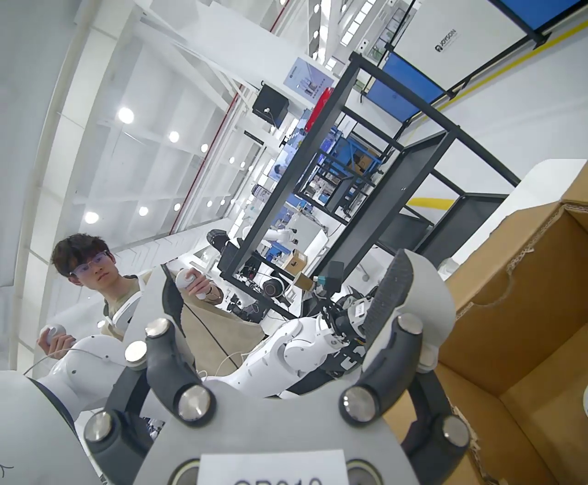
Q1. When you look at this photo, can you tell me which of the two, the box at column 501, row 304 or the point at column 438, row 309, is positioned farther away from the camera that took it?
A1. The box at column 501, row 304

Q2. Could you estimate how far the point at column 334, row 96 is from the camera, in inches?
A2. 24.0 in

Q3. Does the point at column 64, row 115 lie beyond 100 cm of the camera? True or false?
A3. True

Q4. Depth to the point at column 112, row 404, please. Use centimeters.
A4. 6.8 cm

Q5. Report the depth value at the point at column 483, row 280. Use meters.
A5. 0.248 m

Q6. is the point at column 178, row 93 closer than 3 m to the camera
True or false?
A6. False

